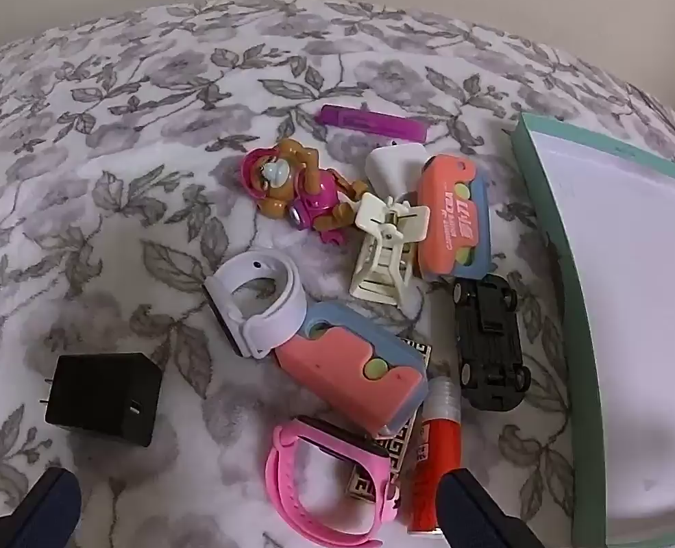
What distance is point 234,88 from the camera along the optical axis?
0.34 m

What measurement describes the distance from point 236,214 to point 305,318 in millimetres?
95

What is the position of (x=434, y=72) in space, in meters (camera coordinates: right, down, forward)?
(0.098, -0.192, 0.360)

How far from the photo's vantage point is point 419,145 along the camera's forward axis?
265 mm

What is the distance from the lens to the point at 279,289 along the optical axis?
0.23 meters

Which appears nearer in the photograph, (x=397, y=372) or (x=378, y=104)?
(x=397, y=372)

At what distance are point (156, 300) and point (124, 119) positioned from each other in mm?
199

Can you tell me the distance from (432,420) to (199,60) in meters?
0.38

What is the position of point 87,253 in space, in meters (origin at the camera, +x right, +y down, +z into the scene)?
(-0.161, -0.019, 0.242)

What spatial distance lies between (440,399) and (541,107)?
31.0 centimetres

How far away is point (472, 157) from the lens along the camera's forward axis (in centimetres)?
29.9

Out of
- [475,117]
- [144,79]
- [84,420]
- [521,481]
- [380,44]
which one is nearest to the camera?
[84,420]

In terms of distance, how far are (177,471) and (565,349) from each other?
0.733 ft

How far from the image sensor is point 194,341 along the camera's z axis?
8.34 inches

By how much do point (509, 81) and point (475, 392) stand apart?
32.9 centimetres

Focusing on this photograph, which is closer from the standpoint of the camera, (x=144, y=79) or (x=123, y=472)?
(x=123, y=472)

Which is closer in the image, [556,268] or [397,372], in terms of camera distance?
[397,372]

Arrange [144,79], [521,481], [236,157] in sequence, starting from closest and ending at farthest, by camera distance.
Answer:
[521,481] < [236,157] < [144,79]

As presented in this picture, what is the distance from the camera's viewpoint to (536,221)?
27.1 cm

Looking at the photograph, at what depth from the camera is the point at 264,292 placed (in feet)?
0.76

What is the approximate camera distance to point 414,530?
0.15m

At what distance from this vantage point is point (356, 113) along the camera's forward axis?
302 millimetres

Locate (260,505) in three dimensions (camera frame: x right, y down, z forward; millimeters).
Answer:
(-33, 105, 170)
